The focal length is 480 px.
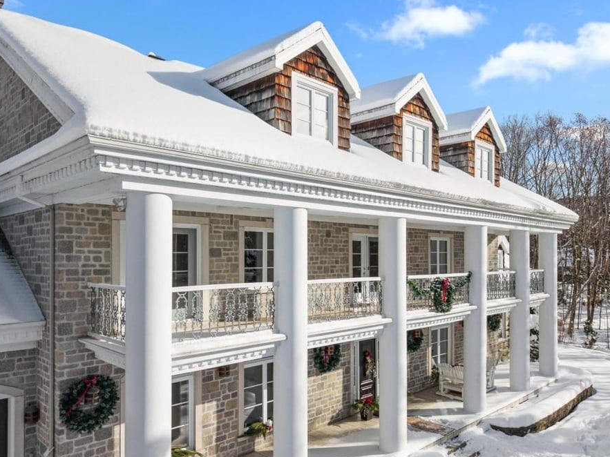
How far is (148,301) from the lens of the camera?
6.35m

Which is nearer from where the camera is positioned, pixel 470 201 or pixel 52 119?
pixel 52 119

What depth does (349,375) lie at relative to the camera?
12799 millimetres

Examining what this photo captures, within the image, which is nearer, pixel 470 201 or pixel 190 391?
pixel 190 391

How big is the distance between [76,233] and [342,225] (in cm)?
677

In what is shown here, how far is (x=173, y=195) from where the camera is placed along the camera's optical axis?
21.6 feet

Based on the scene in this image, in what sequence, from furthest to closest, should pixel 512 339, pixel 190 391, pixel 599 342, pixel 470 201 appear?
pixel 599 342 → pixel 512 339 → pixel 470 201 → pixel 190 391

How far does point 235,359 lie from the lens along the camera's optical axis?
753 centimetres

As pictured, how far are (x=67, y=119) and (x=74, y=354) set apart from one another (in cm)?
370

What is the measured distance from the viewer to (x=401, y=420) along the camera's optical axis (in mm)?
9979

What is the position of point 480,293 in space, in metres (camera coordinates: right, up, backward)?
(4.67, -1.74, -12.64)

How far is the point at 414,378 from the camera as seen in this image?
14.9 meters

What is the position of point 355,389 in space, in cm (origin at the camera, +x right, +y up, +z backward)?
(137, -434, -1290)

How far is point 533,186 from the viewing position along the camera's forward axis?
115ft

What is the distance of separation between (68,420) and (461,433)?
28.2 ft

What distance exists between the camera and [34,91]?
780 centimetres

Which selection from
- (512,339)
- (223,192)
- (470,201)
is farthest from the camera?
(512,339)

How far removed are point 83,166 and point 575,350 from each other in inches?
865

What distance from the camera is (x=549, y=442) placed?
11.3 meters

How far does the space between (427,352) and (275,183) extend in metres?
10.2

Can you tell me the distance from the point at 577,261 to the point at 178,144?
3025cm

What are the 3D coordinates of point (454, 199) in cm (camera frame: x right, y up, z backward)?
(350, 67, -1116)

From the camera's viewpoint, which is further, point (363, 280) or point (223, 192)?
point (363, 280)
